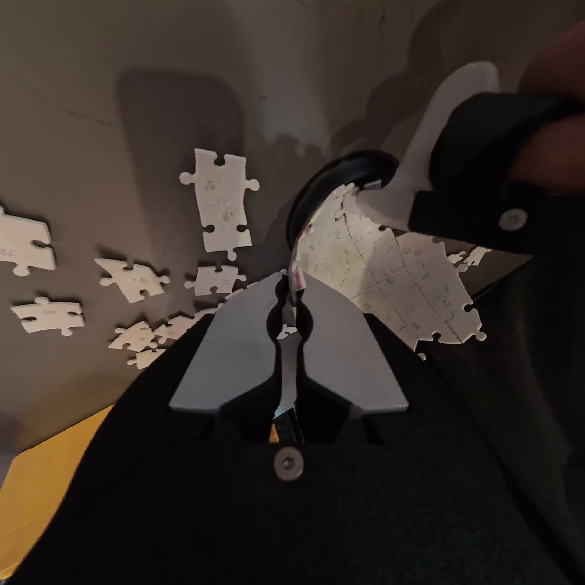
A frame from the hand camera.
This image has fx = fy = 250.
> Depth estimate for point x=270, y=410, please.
Roughly 75mm
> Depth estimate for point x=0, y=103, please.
Roughly 84mm
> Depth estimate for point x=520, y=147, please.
Roughly 69mm
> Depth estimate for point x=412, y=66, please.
Roughly 117mm
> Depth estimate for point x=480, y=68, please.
Roughly 84mm
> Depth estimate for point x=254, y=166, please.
Roughly 128mm
